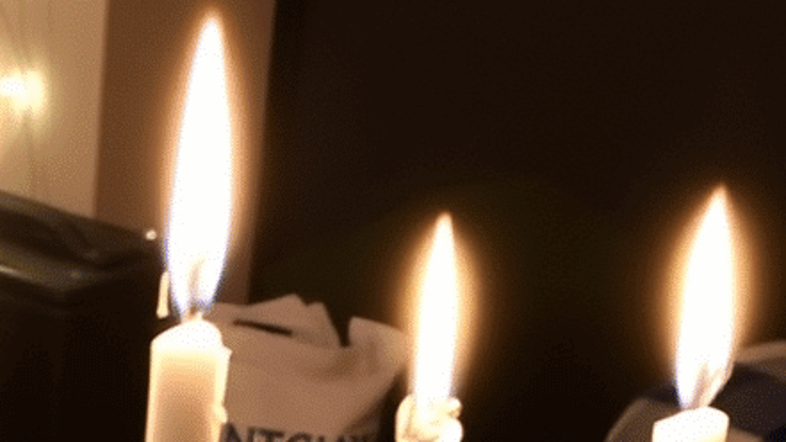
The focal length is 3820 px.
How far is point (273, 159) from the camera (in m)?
3.06
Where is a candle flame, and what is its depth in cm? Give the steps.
Location: (202, 179)
Endpoints: (186, 316), (212, 16)
Size in pixels = sqrt((212 - 186)^2 + (316 - 16)^2) = 301 px
Actual size: about 6.7 cm
Distance = focal length * actual size / size in pixels = 3820 * 6.7 / 301 = 85.0 cm
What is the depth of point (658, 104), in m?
2.75
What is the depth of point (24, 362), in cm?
250.4
